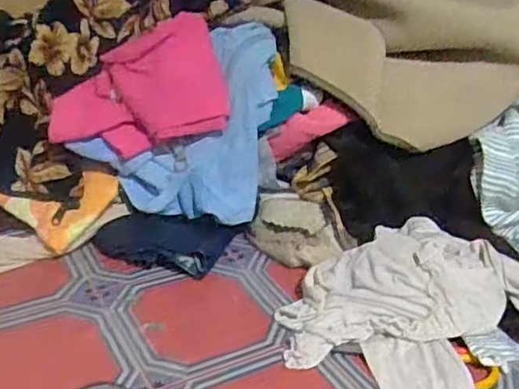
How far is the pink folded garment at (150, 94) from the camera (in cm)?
72.2
